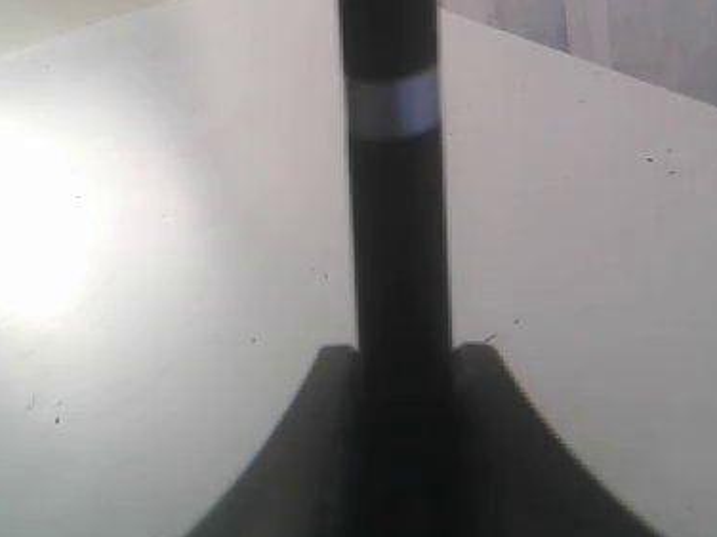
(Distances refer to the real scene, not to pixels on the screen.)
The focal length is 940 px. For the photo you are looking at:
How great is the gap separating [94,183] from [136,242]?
117 mm

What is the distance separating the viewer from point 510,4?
1005 millimetres

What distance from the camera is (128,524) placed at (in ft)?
1.376

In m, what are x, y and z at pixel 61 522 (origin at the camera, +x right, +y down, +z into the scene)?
(-0.128, 0.109, 0.428)

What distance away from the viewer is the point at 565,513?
0.080 metres

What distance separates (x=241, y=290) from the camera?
21.75 inches

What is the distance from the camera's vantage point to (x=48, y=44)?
1.055 m

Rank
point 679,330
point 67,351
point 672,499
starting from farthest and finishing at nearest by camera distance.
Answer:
point 67,351 > point 679,330 > point 672,499

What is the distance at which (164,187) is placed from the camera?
0.687 m

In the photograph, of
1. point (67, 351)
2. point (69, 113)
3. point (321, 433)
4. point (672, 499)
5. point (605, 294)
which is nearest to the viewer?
point (321, 433)

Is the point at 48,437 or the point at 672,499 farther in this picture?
the point at 48,437

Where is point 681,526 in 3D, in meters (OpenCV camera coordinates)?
(0.121, 0.095, 0.361)

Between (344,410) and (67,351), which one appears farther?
(67,351)

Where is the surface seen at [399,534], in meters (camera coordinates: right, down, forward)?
(0.004, 0.028, 0.102)

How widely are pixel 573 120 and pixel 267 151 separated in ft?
0.745

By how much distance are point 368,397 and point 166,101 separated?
30.17 inches

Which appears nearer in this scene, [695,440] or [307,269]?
[695,440]

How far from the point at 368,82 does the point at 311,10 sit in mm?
928

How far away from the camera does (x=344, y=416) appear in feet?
0.328

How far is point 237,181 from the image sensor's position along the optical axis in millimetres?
670

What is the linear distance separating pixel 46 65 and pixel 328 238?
21.53 inches

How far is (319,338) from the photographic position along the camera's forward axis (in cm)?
50.0

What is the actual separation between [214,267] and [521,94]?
0.278 meters
